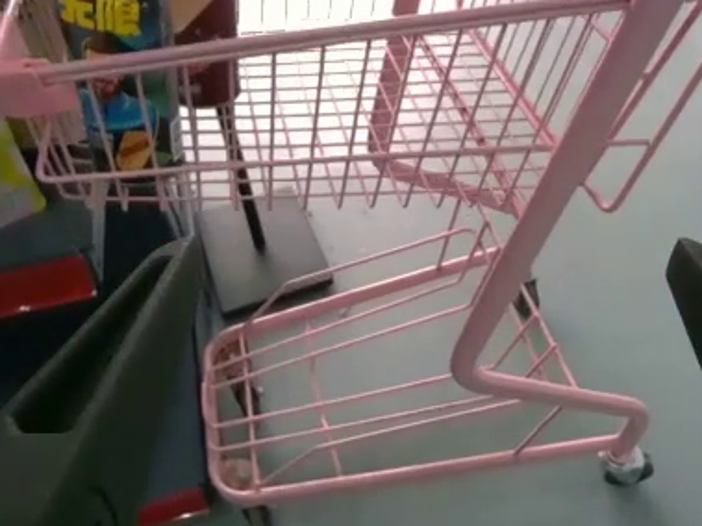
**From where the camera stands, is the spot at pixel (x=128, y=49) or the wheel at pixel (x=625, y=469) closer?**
The spot at pixel (x=128, y=49)

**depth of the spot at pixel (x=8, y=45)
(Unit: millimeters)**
379 mm

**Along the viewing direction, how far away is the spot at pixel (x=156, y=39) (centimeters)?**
38.6 cm

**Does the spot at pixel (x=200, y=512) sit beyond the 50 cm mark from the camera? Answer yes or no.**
Yes

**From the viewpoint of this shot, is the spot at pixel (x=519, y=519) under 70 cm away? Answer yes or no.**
No

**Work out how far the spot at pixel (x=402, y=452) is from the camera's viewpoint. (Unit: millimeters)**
954 mm

